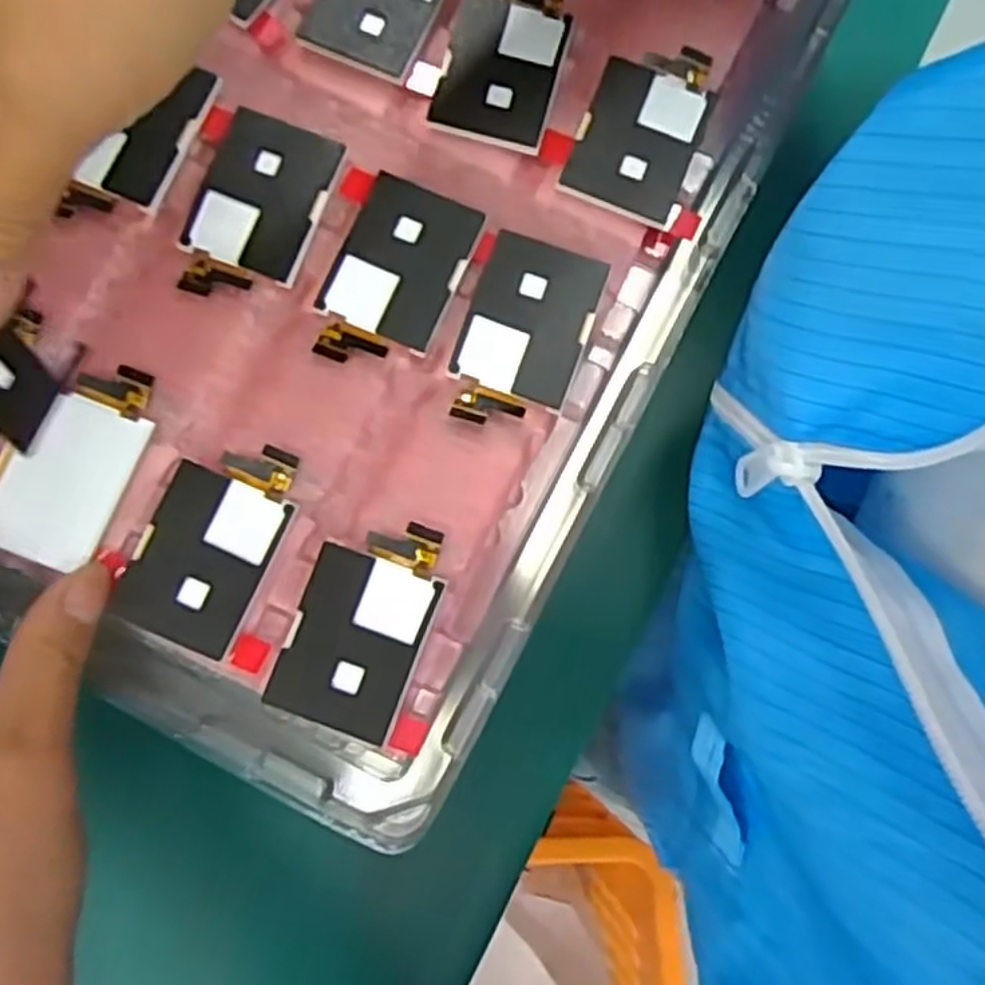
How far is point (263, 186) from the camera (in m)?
0.254
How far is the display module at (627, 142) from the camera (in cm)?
27.0
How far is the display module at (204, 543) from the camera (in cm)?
24.2
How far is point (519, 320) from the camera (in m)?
0.253
